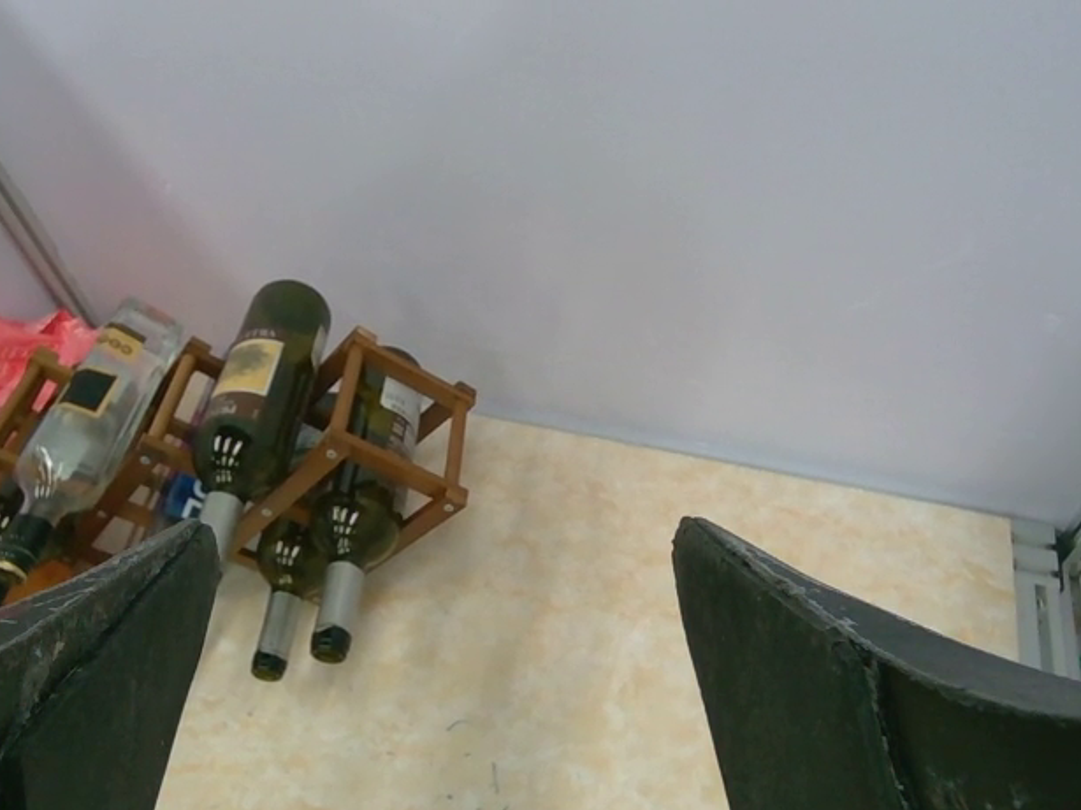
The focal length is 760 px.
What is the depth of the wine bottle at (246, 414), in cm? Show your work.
Physical size ≈ 6.7 cm
Endpoints: (211, 400), (295, 434)
Apparent size = √((295 - 211)² + (434 - 400)²) = 91 px
Distance = focal length · physical size / apparent size = 760 · 6.7 / 91 = 56.0 cm
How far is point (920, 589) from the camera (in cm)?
66.6
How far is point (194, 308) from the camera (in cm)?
98.0
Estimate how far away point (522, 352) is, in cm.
81.6
